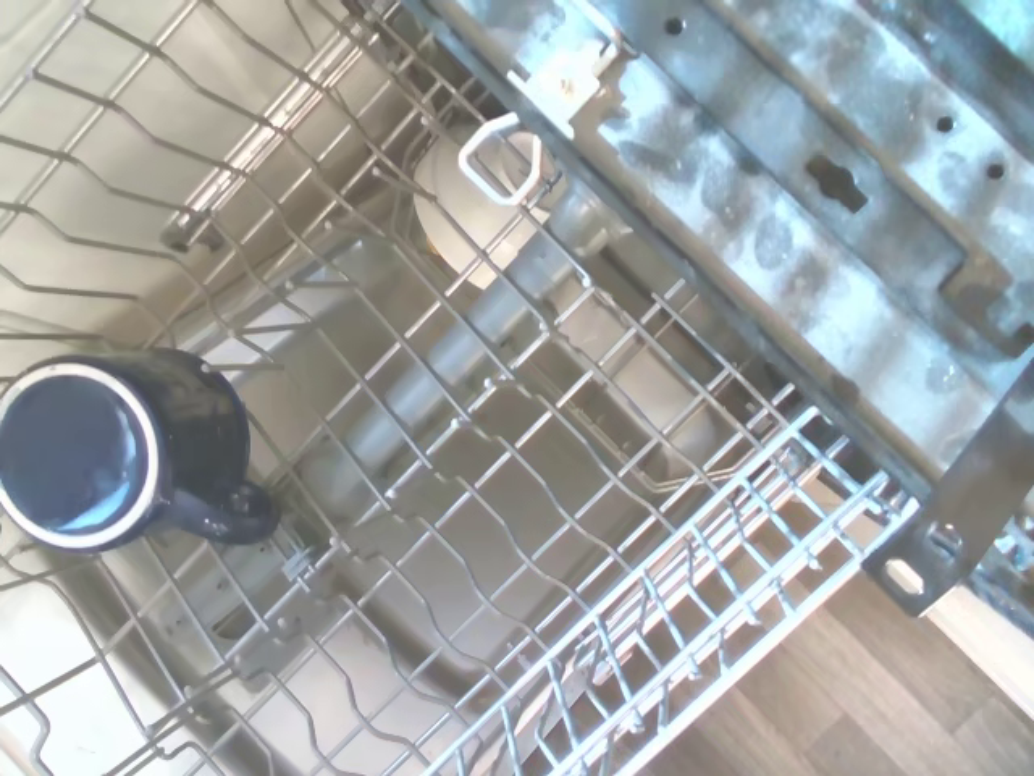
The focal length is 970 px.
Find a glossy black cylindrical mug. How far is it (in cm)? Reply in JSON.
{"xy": [123, 445], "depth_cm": 45.2}
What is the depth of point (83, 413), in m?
0.454
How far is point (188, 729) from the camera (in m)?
0.668
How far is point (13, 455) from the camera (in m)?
0.457
